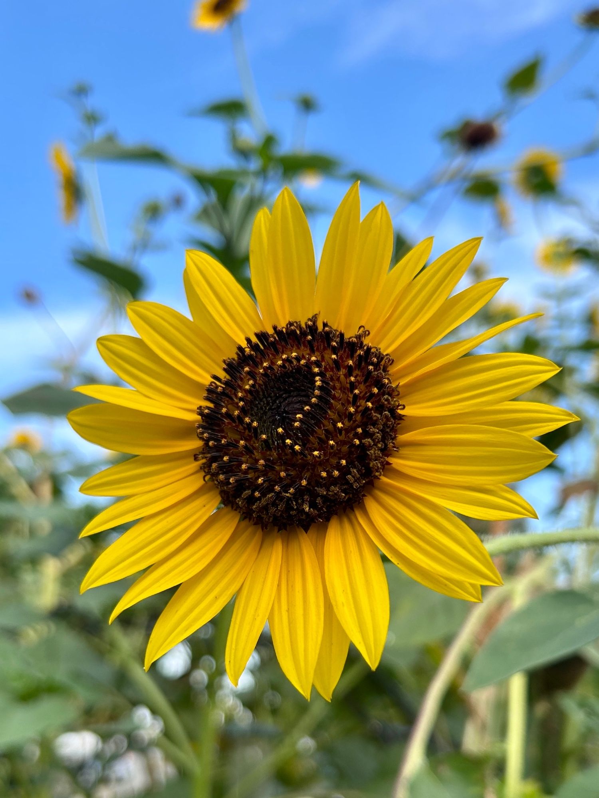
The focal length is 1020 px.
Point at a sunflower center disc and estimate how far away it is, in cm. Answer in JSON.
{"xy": [299, 424], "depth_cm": 18.5}
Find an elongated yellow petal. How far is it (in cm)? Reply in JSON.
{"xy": [502, 417], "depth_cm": 16.6}
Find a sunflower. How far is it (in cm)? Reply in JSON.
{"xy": [308, 439], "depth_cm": 18.4}
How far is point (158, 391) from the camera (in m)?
0.19
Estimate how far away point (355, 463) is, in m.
0.18
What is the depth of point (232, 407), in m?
0.19
